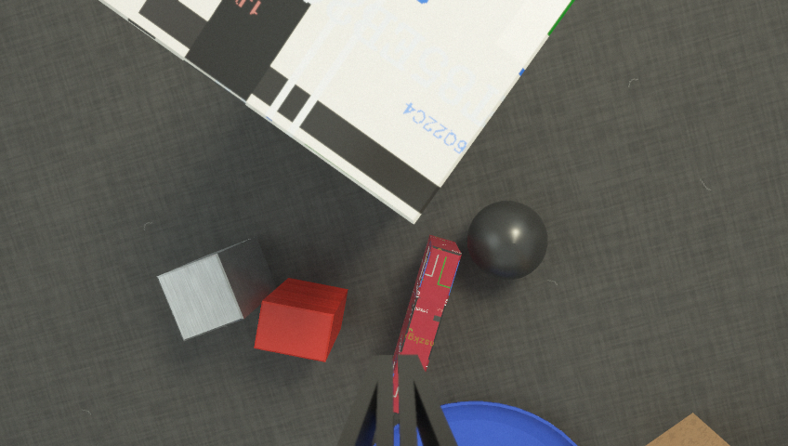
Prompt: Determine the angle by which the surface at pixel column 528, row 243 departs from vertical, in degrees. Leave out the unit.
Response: 68

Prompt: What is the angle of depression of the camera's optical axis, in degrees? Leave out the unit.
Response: 84

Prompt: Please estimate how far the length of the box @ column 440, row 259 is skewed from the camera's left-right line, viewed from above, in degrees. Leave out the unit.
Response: 74

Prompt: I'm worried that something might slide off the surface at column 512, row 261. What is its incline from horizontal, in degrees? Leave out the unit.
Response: 24

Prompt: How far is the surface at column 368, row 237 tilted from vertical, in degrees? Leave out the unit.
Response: 90

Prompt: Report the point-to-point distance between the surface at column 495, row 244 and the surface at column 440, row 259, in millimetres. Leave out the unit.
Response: 28

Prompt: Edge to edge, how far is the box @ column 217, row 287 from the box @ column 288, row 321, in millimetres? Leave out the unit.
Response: 5

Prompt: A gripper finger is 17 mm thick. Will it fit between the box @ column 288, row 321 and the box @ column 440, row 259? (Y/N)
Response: Y.

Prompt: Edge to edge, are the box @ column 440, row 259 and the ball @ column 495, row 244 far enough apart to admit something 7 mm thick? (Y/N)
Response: N.

